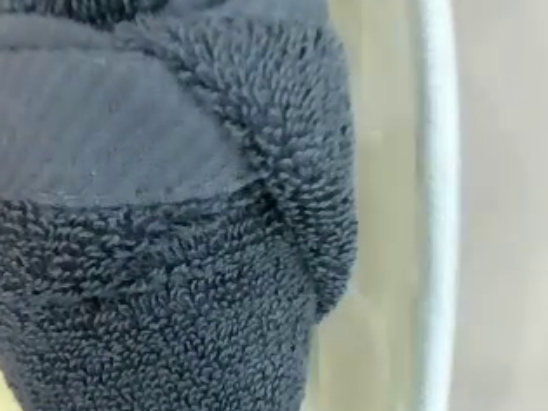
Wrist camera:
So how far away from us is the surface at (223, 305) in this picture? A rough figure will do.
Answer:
It's roughly 4 inches from the lens.
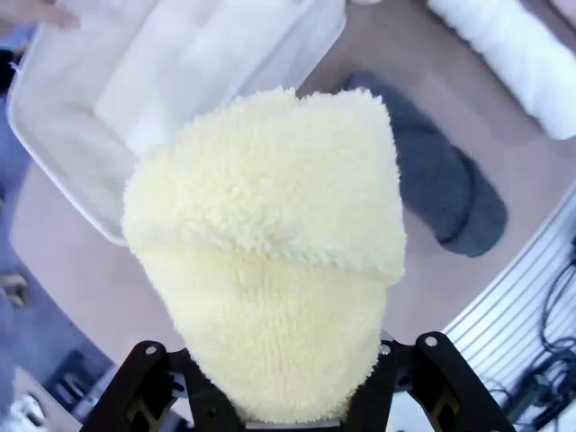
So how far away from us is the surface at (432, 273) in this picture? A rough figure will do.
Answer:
It's roughly 14 inches from the lens.
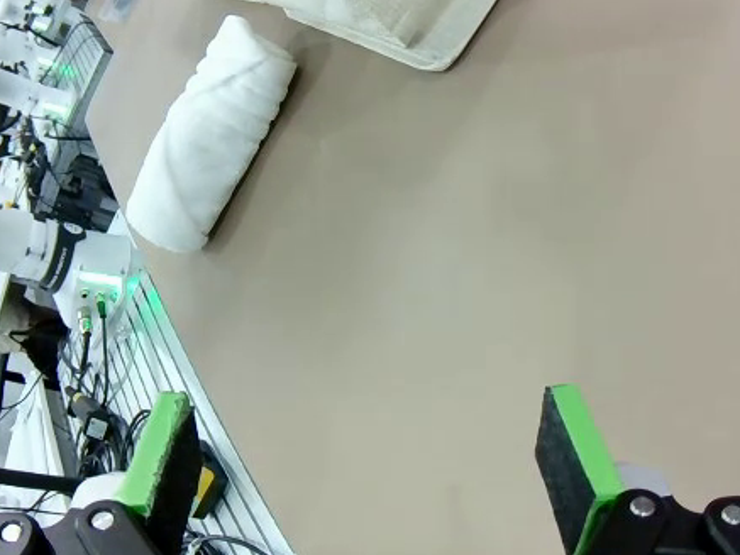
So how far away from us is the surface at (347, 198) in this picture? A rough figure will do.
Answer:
It's roughly 18 inches from the lens.
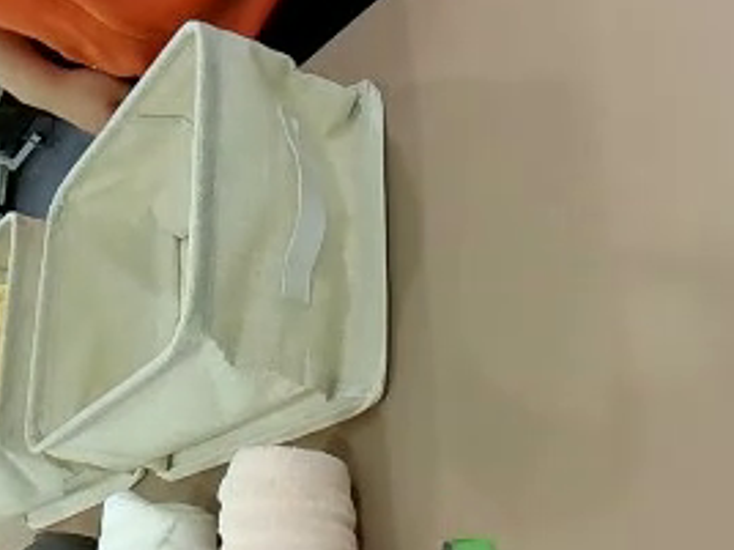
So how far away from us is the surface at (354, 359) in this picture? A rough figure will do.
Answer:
It's roughly 22 inches from the lens.
